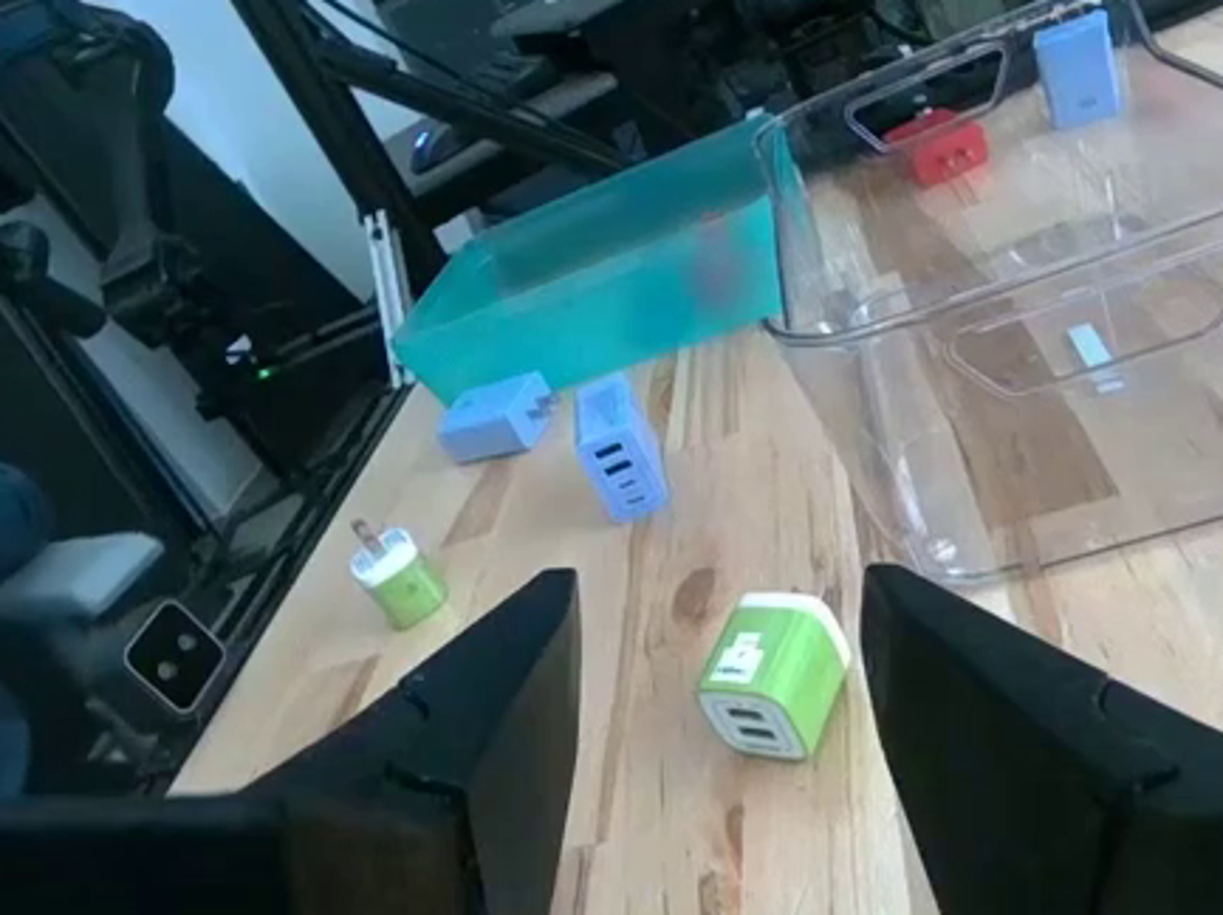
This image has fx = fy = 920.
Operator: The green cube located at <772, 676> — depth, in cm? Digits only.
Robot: 26.1
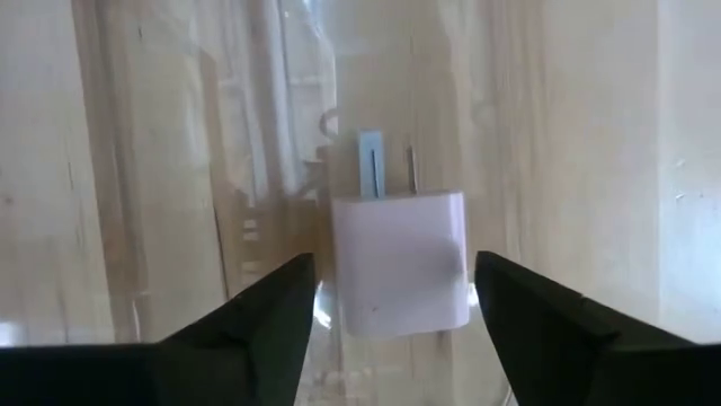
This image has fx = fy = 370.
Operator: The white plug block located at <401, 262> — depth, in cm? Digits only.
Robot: 11.7
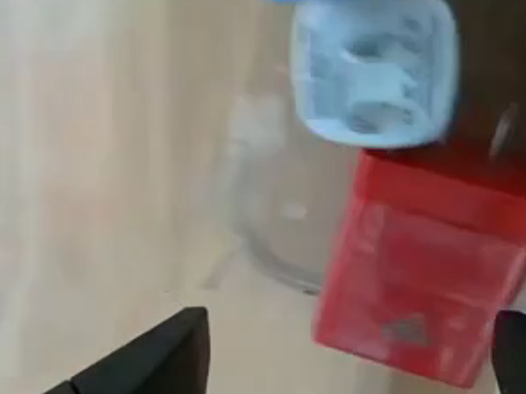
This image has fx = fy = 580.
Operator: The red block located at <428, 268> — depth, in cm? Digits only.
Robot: 13.9
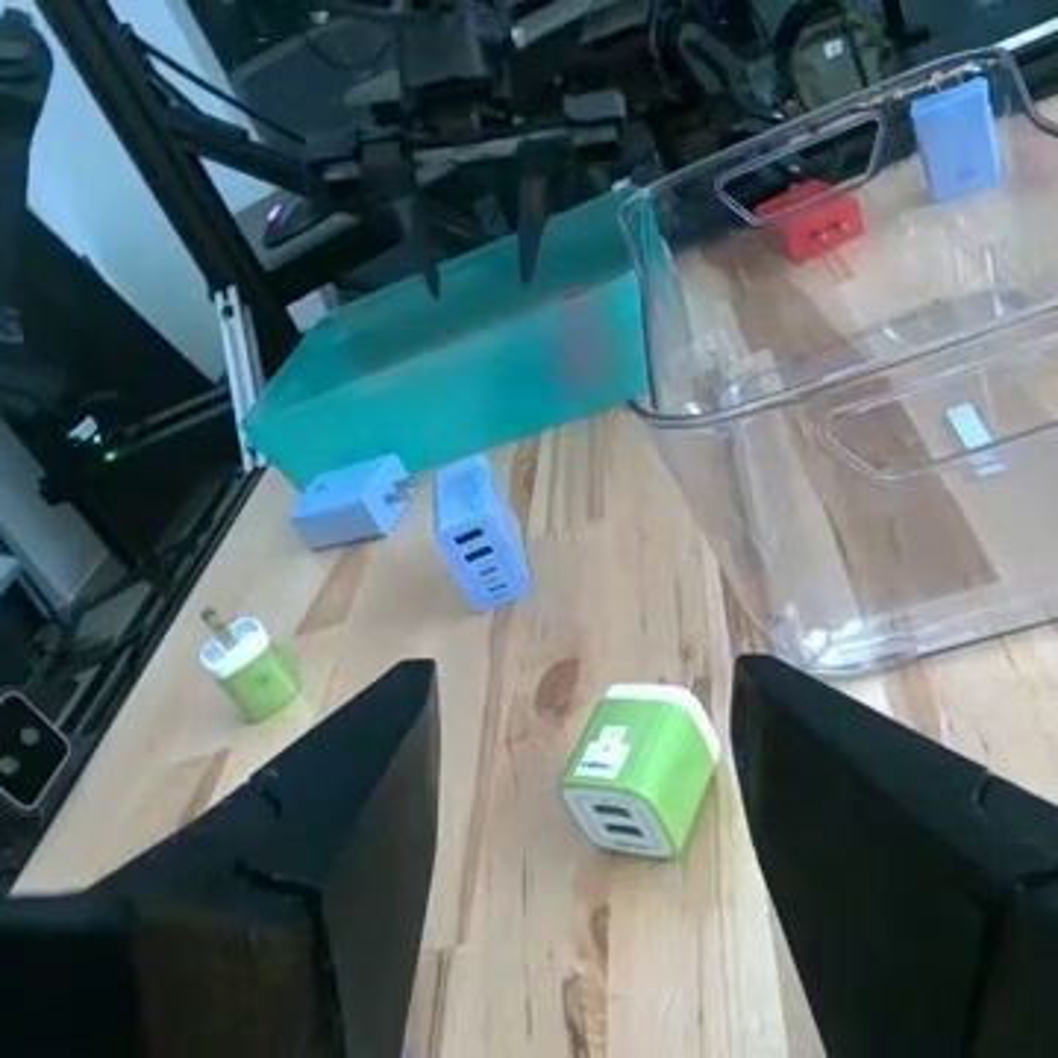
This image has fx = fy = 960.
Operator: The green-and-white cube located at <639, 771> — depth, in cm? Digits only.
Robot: 26.1
